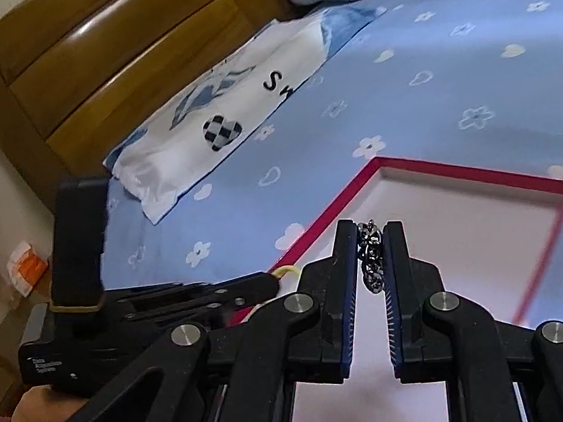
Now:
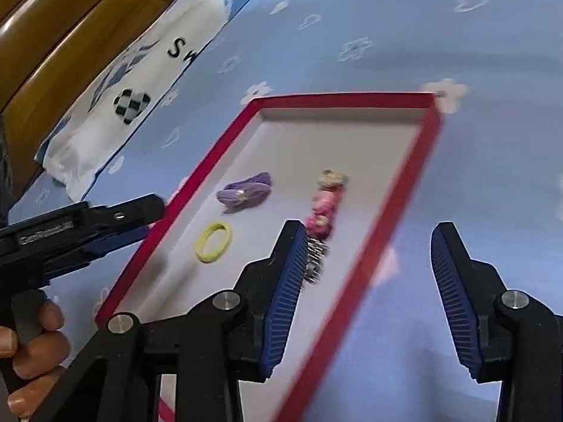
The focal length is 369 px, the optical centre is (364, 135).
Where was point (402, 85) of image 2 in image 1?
[527, 164]
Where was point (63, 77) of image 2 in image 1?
[143, 87]
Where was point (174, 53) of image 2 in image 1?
[270, 86]
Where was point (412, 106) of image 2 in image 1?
[548, 191]
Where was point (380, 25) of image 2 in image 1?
[499, 96]
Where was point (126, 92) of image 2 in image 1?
[217, 118]
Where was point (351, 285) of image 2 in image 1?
hidden
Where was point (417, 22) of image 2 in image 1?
[536, 98]
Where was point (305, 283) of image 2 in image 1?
hidden
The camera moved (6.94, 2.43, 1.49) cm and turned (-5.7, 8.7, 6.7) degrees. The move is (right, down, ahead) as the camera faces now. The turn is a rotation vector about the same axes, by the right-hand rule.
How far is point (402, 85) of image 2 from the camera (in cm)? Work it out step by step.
In image 1: (527, 164)
Lens distortion: too large to triangulate
Depth ≈ 33.1 cm
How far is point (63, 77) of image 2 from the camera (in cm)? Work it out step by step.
In image 1: (143, 87)
Lens distortion: too large to triangulate
Depth ≈ 73.1 cm
